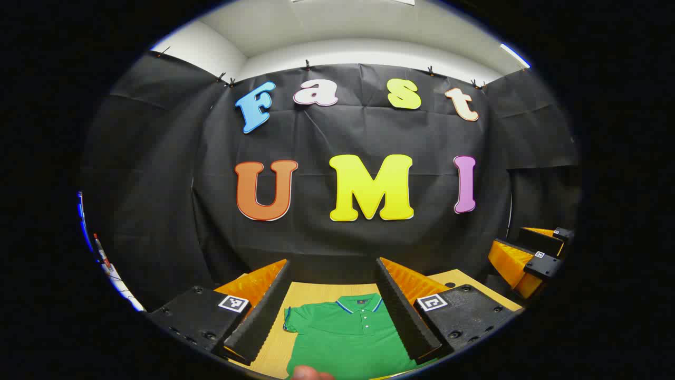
less depth (the point at column 318, row 85 vs the wooden table located at column 311, row 293) ... the wooden table located at column 311, row 293
depth of the point at column 339, row 236 ... 61 cm
sensor-to-point at column 299, row 147 distance ... 67 cm
depth reading for the point at column 289, row 186 ... 65 cm
